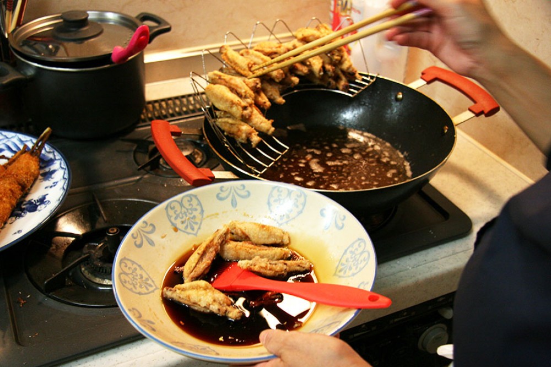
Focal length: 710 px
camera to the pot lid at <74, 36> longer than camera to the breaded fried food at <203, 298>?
yep
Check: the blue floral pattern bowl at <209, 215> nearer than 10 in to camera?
nope
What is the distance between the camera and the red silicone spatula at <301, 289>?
Close to 26.8 in.
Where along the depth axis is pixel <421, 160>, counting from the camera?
Approximately 37.6 in.
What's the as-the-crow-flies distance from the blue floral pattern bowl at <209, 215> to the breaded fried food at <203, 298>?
Roughly 4.8 in.
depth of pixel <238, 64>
37.7 in.
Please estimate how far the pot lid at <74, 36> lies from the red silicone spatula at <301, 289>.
Close to 19.4 in.
